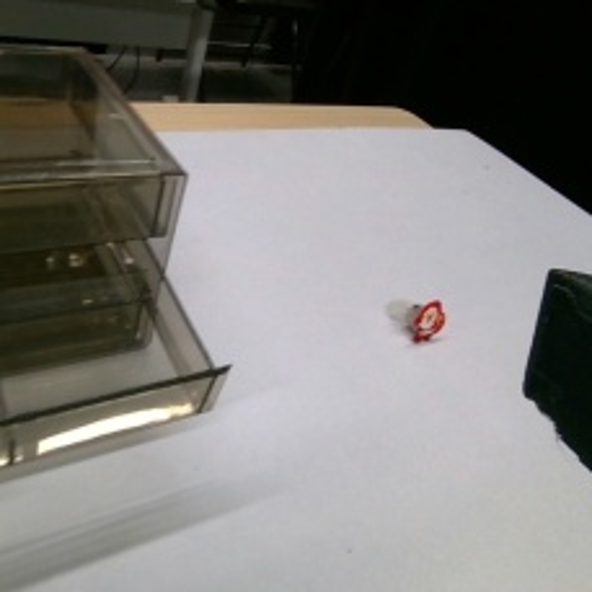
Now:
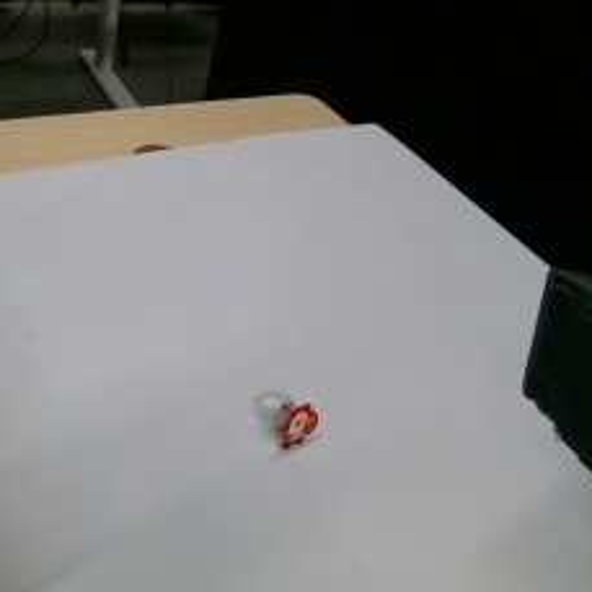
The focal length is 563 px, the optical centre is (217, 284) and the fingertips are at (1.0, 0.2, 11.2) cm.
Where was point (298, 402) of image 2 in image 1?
[428, 300]
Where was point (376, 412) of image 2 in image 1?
[493, 329]
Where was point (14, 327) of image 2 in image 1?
[183, 232]
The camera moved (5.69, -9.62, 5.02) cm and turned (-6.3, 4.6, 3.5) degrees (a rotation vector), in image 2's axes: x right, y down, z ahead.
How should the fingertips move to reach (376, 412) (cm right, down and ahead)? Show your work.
Match in image 1: (493, 329)
Lens distortion: small
Corrected for the turn = (493, 329) rotated by (6.3, -4.6, -3.5) degrees = (439, 252)
Shift in y = 252 - 412 = -160 px
Pixels from centre = 252 - 284 = -32 px
Depth = (focal length * move down - pixels from centre * move ahead) / shift = (563 * (-9.62) - (-32) * 5.02) / (-160) = (-5416.06 - (-160.64)) / (-160) = -5255.42 / (-160) = 32.8 cm
Right of the camera = (x - centre x) * depth / focal length = (376 - 217) * 32.8 / 563 = 9.3 cm
Down from the camera = (y - centre y) * depth / focal length = (412 - 284) * 32.8 / 563 = 7.5 cm
Offset = (right, down, depth) - fingertips = (9.3, 7.5, 32.8) - (1.0, 0.2, 11.2) = (8.3, 7.3, 21.6) cm
Is that point where the fingertips would close? no
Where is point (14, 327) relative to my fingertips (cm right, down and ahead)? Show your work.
Match in image 1: (183, 232)
Lens distortion: small
Corrected for the turn = (183, 232) rotated by (6.3, -4.6, -3.5) degrees = (131, 172)
Shift in y = 172 - 327 = -155 px
Pixels from centre = 172 - 284 = -112 px
Depth = (focal length * move down - pixels from centre * move ahead) / shift = (563 * (-9.62) - (-112) * 5.02) / (-155) = (-5416.06 - (-562.24)) / (-155) = -4853.82 / (-155) = 31.3 cm
Right of the camera = (x - centre x) * depth / focal length = (14 - 217) * 31.3 / 563 = -11.3 cm
Down from the camera = (y - centre y) * depth / focal length = (327 - 284) * 31.3 / 563 = 2.4 cm
Offset = (right, down, depth) - fingertips = (-11.3, 2.4, 31.3) - (1.0, 0.2, 11.2) = (-12.3, 2.2, 20.1) cm
Is that point where the fingertips would close? no
